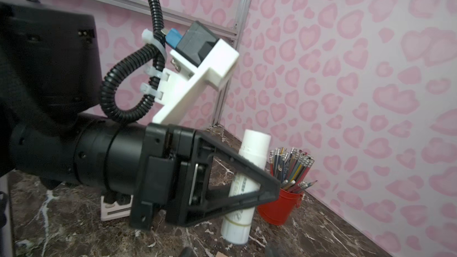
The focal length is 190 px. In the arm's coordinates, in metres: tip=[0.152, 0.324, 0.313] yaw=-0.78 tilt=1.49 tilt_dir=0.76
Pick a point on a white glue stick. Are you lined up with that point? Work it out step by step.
White glue stick: at (254, 146)
Where the gripper would land if lowered straight down: below the image
Offset right in the image: about 0.024 m
Offset up in the image: about 0.076 m
Image right, in the arm's axes = (cos(yaw), sin(yaw)) = (cos(-0.78), sin(-0.78)) = (0.711, -0.703)
Image up, in the arm's axes = (-sin(yaw), cos(yaw)) = (0.703, 0.711)
Move = offset right * image right + offset up * image up = 0.024 * (0.711, -0.703) + 0.076 * (0.703, 0.711) = (0.070, 0.037) m
Goal = tip + move = (0.152, 0.324) + (0.070, 0.037) = (0.222, 0.361) m
Distance to move = sqrt(0.070^2 + 0.037^2) = 0.079 m
Lined up (within 0.02 m)? 0.079 >= 0.02, so no
